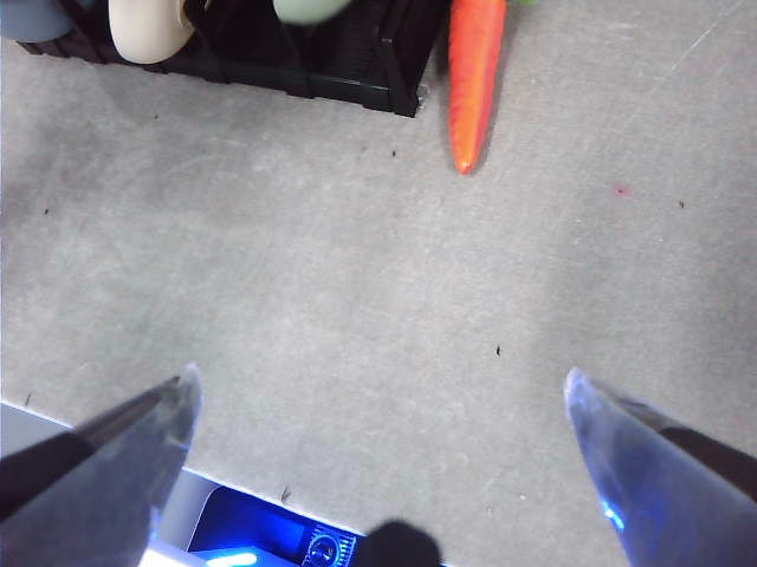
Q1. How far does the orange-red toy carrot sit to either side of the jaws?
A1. 2.5 inches right

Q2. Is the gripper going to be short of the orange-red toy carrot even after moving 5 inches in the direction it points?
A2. yes

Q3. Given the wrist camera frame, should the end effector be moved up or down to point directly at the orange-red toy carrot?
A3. up

